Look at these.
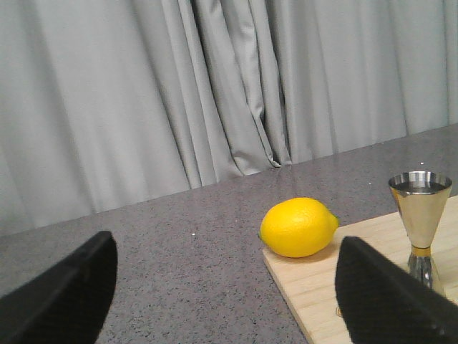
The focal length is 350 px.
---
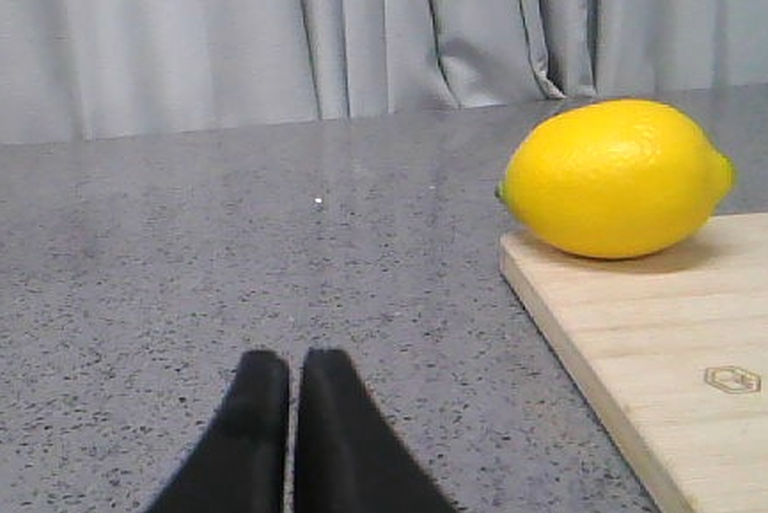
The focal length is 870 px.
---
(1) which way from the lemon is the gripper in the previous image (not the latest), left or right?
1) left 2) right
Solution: 1)
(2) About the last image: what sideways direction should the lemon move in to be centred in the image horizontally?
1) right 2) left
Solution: 2)
